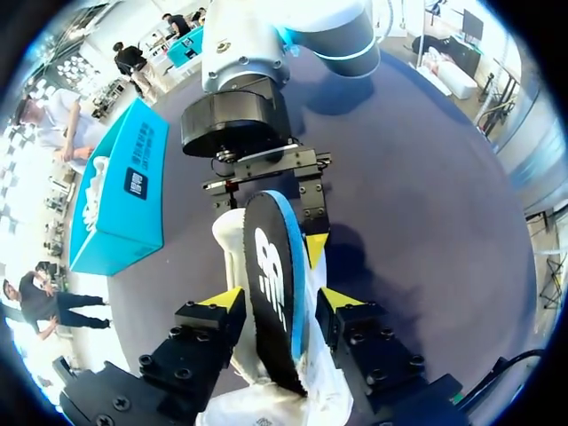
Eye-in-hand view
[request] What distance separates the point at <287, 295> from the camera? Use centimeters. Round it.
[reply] 8
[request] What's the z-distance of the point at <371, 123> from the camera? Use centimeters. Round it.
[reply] 24
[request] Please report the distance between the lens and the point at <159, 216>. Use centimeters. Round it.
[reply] 30
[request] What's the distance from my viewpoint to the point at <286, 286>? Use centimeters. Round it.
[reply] 8
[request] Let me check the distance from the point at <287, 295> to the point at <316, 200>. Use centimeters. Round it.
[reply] 9
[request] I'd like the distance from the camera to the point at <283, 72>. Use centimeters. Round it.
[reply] 15
